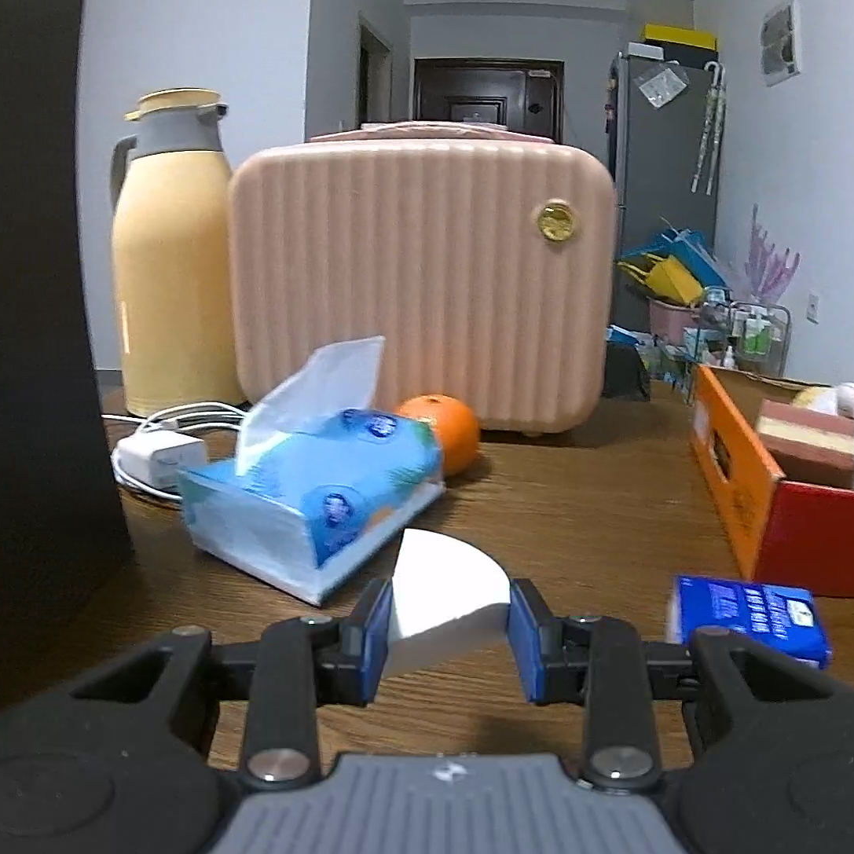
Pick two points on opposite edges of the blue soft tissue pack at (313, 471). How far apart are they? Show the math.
Real size ≈ 10.2 cm
Opposite edges: (256, 406), (380, 547)
Size in pixels = √((380 − 256)² + (547 − 406)²) = 188 px
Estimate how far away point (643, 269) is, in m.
2.68
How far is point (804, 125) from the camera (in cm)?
157.6
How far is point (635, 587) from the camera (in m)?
0.31
